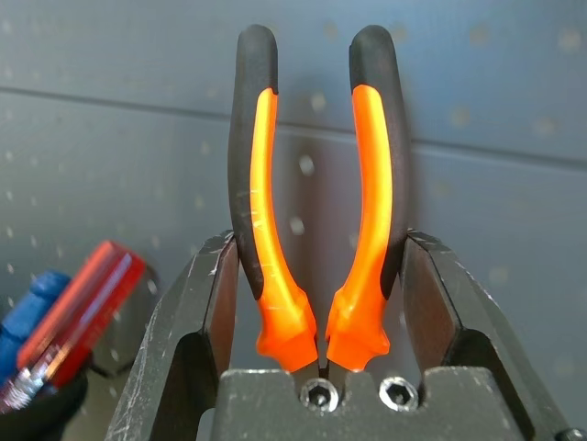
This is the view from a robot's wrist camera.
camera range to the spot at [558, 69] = 11.0 cm.
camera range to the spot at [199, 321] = 8.7 cm.
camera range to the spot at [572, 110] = 10.9 cm.
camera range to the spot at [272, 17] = 14.5 cm.
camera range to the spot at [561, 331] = 11.5 cm.
